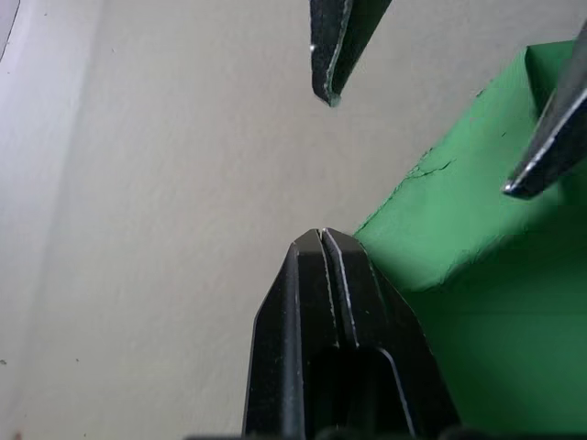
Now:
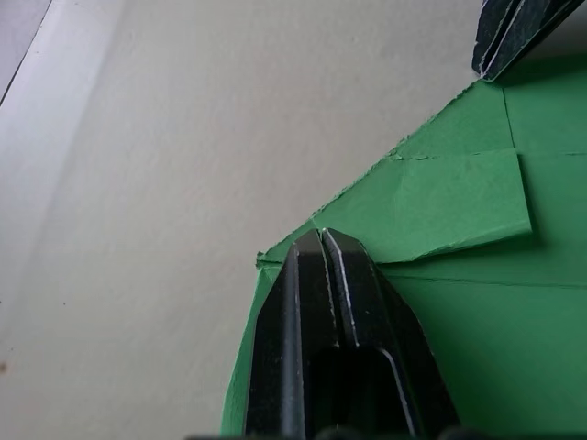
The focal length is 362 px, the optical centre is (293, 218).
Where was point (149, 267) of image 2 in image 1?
[152, 312]
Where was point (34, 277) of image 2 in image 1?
[24, 328]
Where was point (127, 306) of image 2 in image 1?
[133, 357]
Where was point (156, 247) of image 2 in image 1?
[157, 290]
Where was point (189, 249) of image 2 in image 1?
[194, 291]
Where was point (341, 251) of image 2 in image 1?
on the gripper
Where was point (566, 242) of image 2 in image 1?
out of view
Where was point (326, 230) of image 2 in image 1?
on the gripper
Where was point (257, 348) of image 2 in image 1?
on the gripper
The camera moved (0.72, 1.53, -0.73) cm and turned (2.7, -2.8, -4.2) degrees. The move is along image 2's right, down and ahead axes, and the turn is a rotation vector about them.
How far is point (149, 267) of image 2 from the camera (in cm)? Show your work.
Match in image 1: (152, 312)
Lens distortion: small
With the camera's turn undone = (152, 312) rotated by (-2.7, 2.8, 4.2) degrees = (163, 319)
Parallax in y = 319 - 267 = 52 px
Pixels from centre = 319 - 218 = 101 px
Depth = (focal length × move down - pixels from centre × move ahead) / parallax = (362 × 1.53 - 101 × (-0.73)) / 52 = (553.86 - (-73.73)) / 52 = 627.59 / 52 = 12.1 cm
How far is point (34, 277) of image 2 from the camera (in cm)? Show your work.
Match in image 1: (24, 328)
Lens distortion: small
With the camera's turn undone = (24, 328) rotated by (-2.7, 2.8, 4.2) degrees = (39, 324)
Parallax in y = 324 - 277 = 47 px
Pixels from centre = 324 - 218 = 106 px
Depth = (focal length × move down - pixels from centre × move ahead) / parallax = (362 × 1.53 - 106 × (-0.73)) / 47 = (553.86 - (-77.38)) / 47 = 631.24 / 47 = 13.4 cm
